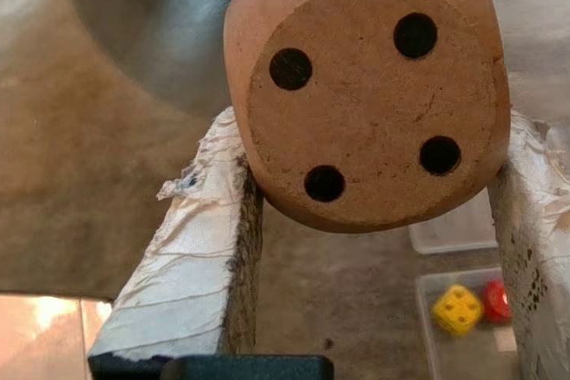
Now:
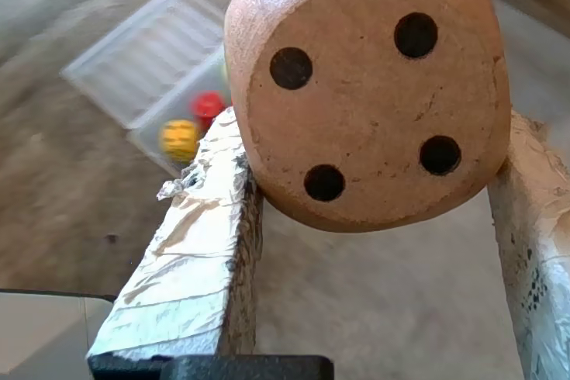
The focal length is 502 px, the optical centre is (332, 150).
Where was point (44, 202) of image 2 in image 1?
[150, 199]
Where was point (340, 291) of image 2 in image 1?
[429, 363]
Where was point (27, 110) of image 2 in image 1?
[148, 101]
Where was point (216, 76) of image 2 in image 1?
hidden
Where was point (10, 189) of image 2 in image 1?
[120, 178]
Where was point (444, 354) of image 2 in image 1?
out of view
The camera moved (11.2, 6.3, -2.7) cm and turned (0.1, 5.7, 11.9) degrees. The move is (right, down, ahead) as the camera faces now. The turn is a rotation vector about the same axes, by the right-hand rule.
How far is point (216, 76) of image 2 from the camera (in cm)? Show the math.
Match in image 1: hidden, so can't triangulate
Estimated depth ≈ 88.6 cm
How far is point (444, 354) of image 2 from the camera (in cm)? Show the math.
Match in image 1: out of view, so can't triangulate
Estimated depth ≈ 68.7 cm
